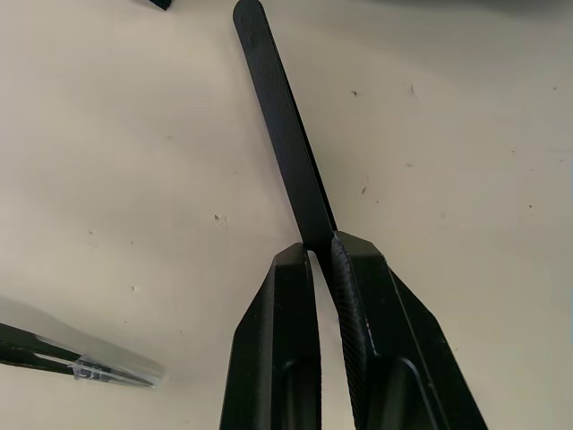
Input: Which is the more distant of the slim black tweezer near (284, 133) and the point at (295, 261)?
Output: It's the slim black tweezer near (284, 133).
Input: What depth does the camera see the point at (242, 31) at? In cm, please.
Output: 10.0 centimetres or so.
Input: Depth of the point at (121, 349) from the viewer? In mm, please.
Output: Looks like 116 millimetres.
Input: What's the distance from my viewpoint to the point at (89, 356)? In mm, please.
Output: Approximately 115 millimetres.
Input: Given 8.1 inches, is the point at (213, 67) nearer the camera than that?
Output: Yes.
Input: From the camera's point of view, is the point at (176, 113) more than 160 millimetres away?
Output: No.
